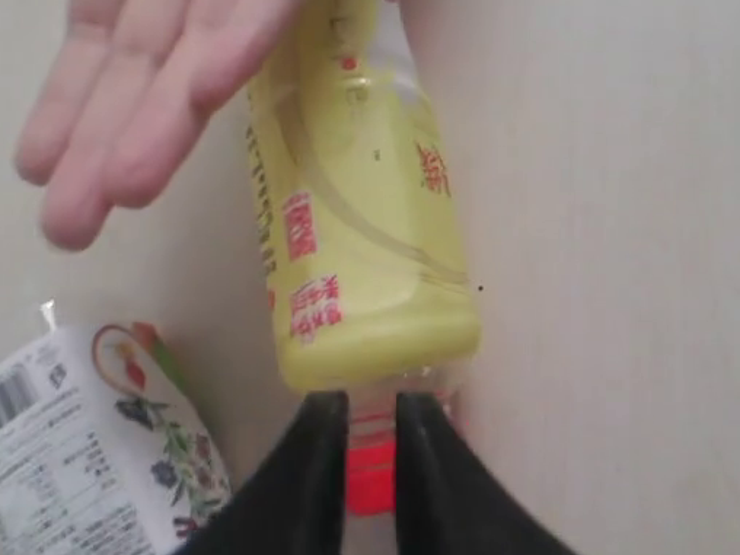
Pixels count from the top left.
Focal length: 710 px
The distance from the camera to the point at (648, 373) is 23.1 cm.
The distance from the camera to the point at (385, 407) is 20.4 cm.
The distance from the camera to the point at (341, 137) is 20.3 cm.
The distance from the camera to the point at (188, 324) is 27.9 cm.
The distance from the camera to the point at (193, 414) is 25.1 cm.
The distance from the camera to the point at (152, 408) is 22.7 cm.
